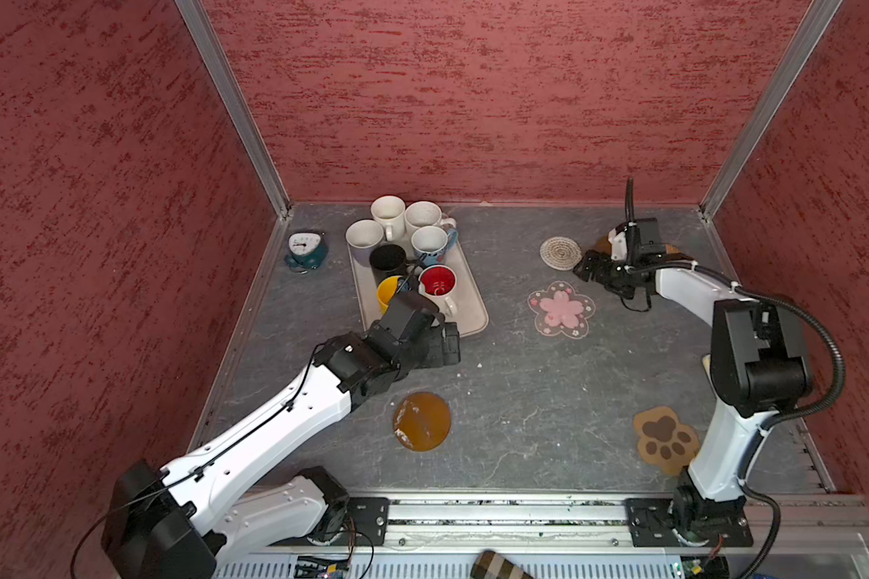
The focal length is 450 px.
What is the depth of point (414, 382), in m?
0.920
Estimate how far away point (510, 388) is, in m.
0.915
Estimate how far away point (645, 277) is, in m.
0.753
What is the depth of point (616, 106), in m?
1.026
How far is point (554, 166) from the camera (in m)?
1.164
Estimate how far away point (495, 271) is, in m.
1.104
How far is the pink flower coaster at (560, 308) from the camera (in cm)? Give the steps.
True size ≈ 15.1 cm
Edge pixels: (528, 302), (593, 314)
Size in the image = √((593 - 528)² + (314 - 302)²) = 66 px
Depth = focal length × true size / size in the image = 450 × 15.1 / 66 = 103.0 cm
